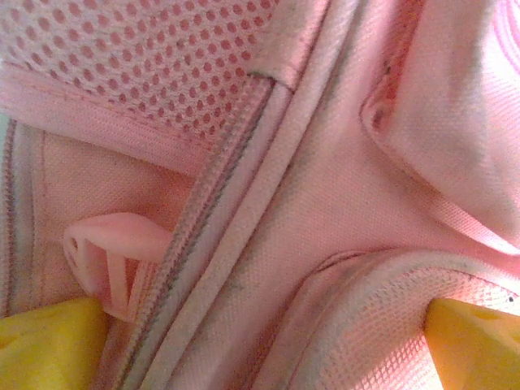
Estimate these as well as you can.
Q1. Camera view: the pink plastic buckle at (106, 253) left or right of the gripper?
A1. left

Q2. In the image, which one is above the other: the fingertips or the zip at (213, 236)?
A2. the zip at (213, 236)

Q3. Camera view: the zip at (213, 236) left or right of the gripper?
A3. left

